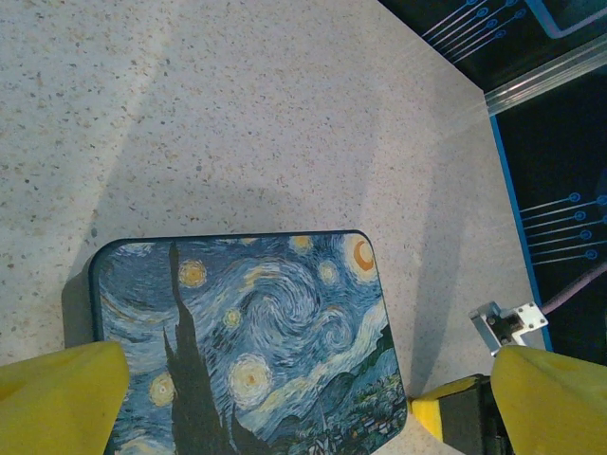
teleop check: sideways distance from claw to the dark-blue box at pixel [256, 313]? About 1.0 inches left.
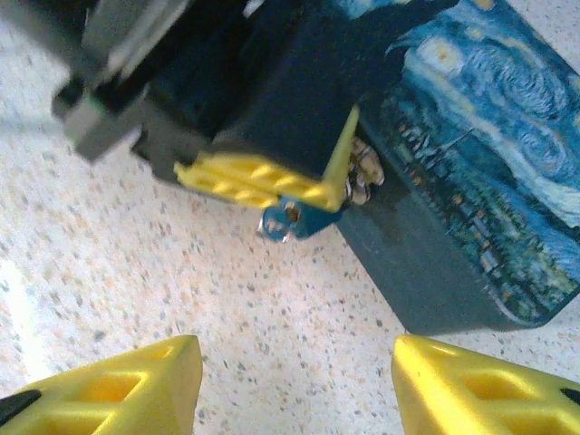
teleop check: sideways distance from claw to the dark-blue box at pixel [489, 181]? About 3.1 inches right.
